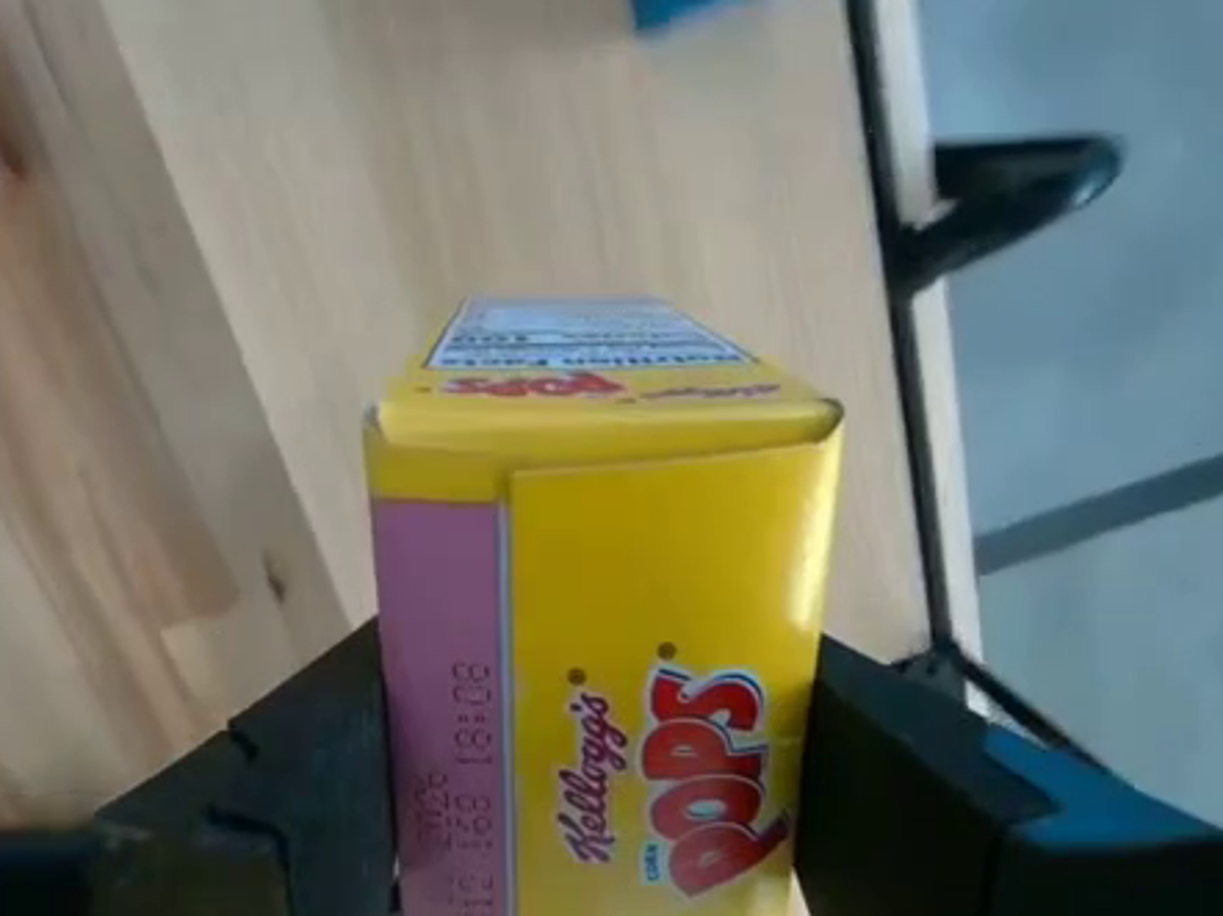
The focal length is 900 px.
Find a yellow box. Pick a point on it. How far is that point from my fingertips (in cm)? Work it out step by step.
Where the fingertips would meet: at (598, 653), depth ≈ 10.9 cm
Yellow box: at (599, 452), depth ≈ 8.2 cm
Ahead = object depth - fingertip depth = 8.2 - 10.9 = -2.7 cm
Right of the fingertips ≈ -0.3 cm
Down from the fingertips ≈ -2.3 cm
Total distance = sqrt(ahead^2 + right^2 + down^2) = sqrt((-2.7)^2 + (-0.3)^2 + (-2.3)^2) = 3.6 cm
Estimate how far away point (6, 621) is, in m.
0.329
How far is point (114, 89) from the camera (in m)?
0.278
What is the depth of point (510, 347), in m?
0.115
